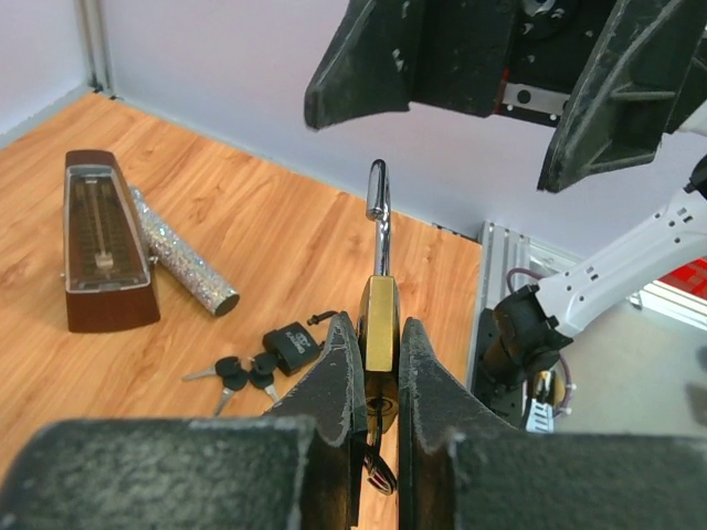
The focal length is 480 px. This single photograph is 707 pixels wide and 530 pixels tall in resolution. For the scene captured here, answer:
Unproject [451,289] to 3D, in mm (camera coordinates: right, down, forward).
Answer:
(152, 39, 730)

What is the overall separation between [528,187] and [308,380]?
781mm

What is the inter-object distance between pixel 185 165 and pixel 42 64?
0.254m

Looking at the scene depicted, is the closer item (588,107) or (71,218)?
(588,107)

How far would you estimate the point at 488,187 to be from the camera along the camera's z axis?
0.814 m

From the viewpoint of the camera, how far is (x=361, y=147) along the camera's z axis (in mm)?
832

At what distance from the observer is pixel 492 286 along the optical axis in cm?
75.8

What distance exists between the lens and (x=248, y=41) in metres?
0.758

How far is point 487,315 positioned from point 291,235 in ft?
1.038

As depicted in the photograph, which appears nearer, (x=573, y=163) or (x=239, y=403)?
(x=573, y=163)

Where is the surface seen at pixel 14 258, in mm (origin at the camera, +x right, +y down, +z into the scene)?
(-398, -7, 588)

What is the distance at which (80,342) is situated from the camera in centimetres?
54.1

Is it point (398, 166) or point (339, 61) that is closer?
point (339, 61)

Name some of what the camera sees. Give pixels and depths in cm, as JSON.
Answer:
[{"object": "brass padlock", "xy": [380, 304], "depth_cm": 12.7}, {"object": "brown metronome", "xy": [105, 237], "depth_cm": 48.5}]

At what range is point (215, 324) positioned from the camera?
0.595 metres

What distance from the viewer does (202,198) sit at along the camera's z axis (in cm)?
72.6

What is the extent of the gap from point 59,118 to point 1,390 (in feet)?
1.487

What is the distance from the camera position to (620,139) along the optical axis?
0.167 m
